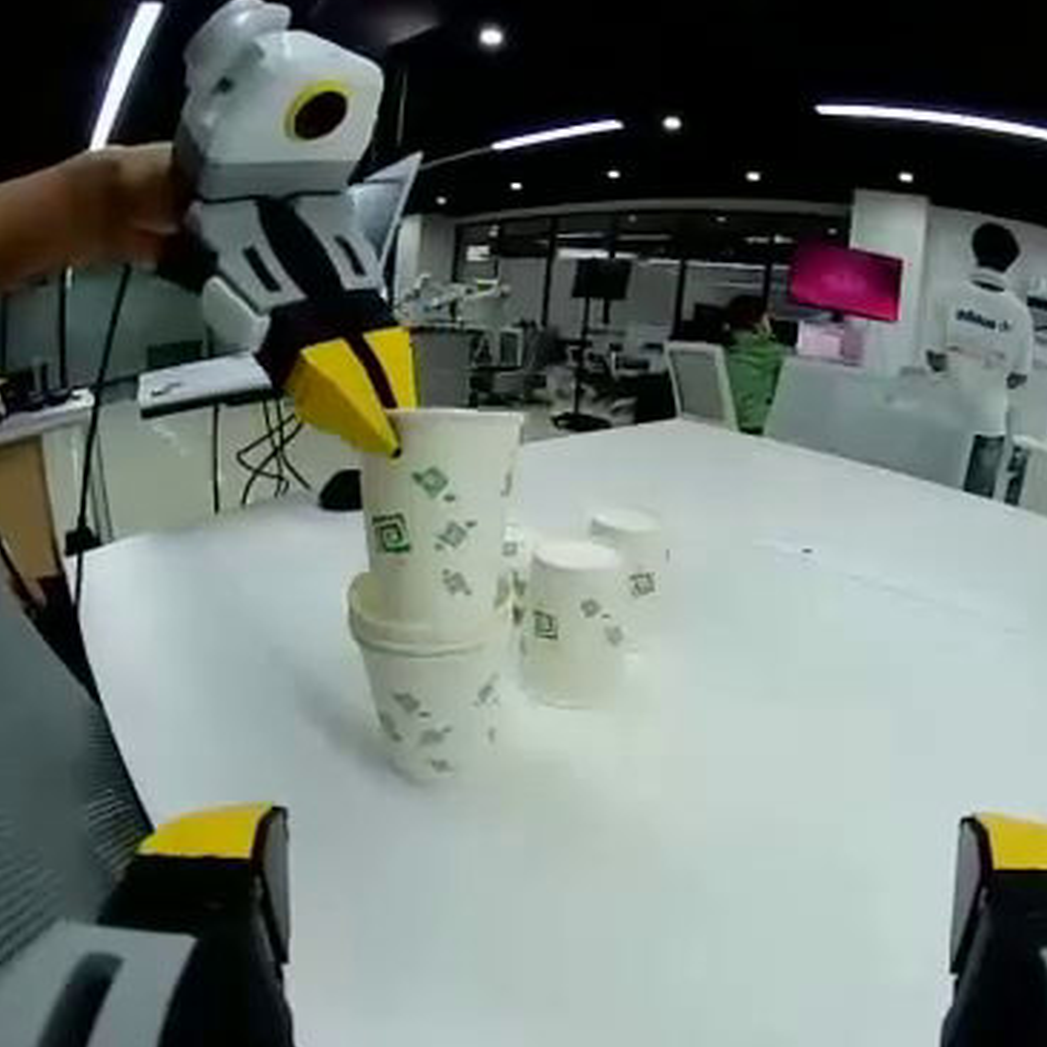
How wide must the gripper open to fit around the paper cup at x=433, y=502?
roughly 2.2 inches
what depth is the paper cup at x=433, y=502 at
roughly 8.4 inches
